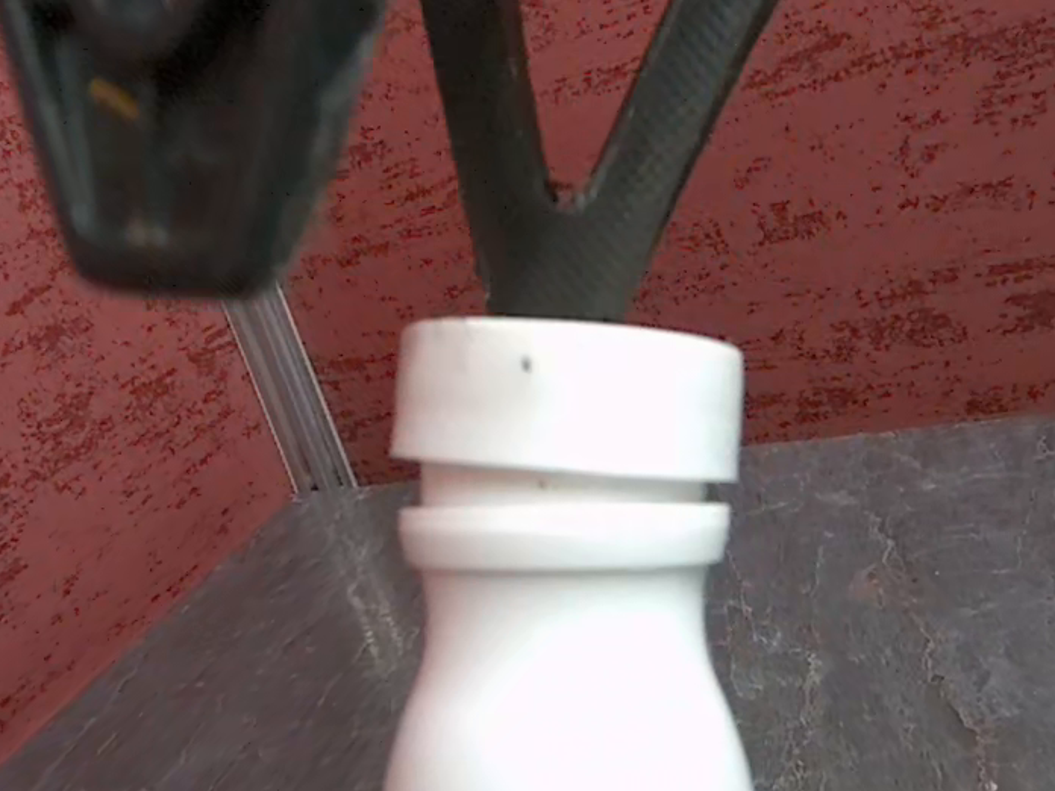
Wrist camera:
distance from camera to the lid? (Unit: centimeters)
About 8.1 centimeters.
Sanity check: how long is the lid really? (Unit: centimeters)
About 2.9 centimeters.
